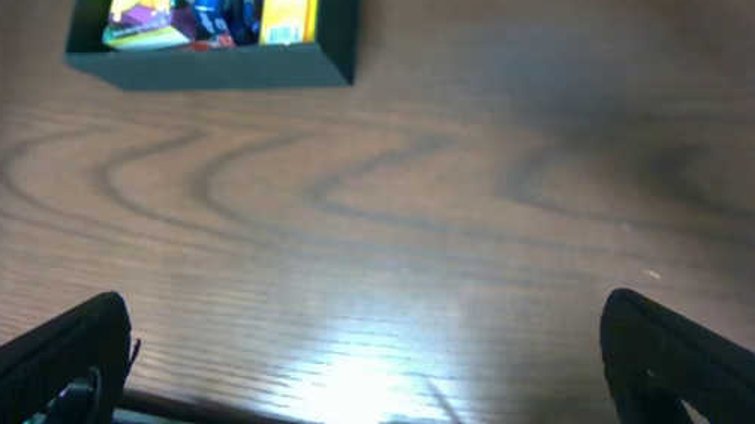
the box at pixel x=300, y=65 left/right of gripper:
Left
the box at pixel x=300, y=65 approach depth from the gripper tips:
26.4 centimetres
